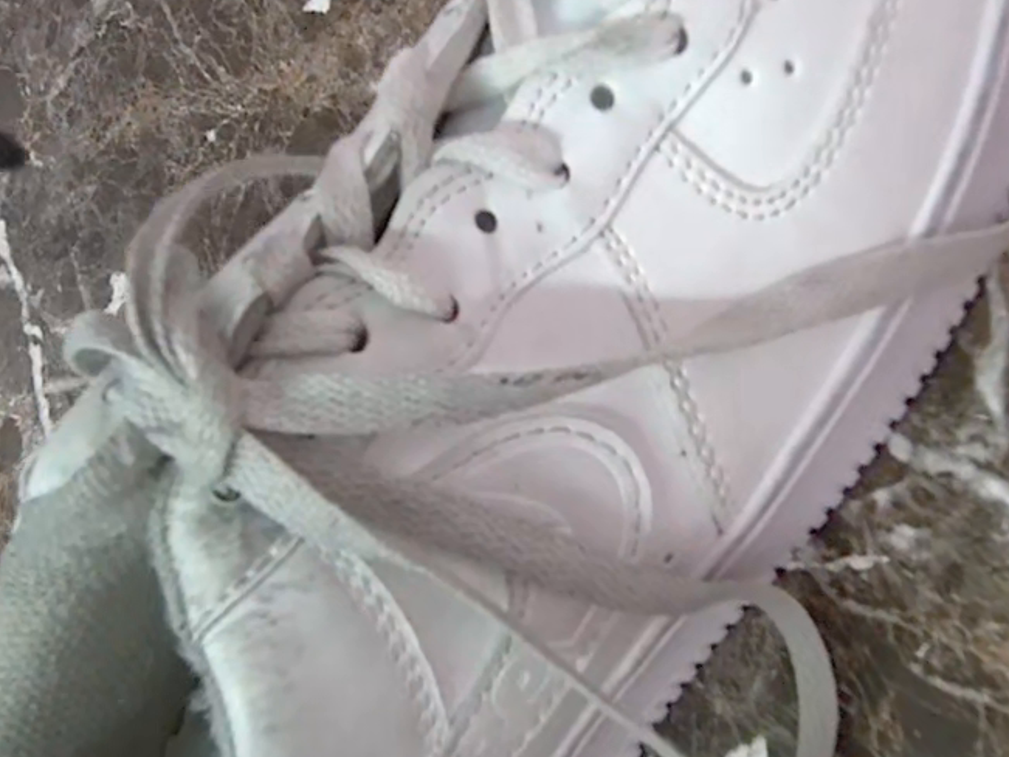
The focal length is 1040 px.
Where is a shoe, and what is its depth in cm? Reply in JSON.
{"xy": [425, 481], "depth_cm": 15.1}
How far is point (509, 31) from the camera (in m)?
0.165
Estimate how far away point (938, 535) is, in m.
0.189
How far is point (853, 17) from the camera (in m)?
0.162
